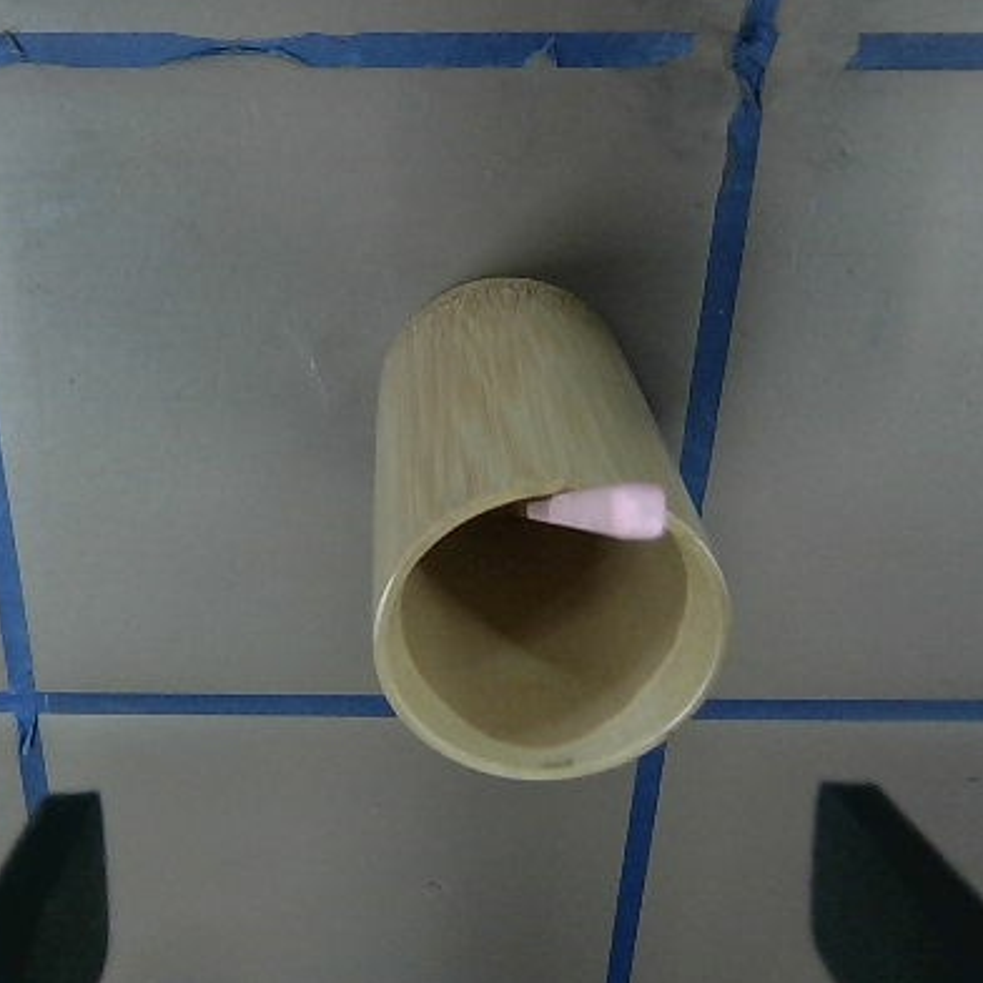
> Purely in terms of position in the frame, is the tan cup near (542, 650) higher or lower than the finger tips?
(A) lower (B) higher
(B)
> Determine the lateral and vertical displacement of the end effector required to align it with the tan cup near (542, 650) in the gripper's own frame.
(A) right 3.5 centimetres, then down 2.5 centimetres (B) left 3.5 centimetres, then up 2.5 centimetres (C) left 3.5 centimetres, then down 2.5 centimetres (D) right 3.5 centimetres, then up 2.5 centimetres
(A)
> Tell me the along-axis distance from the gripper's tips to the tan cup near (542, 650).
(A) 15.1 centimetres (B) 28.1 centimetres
(A)
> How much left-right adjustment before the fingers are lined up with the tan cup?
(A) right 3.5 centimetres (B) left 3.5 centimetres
(A)
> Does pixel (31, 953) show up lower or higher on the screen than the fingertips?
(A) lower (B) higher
(A)
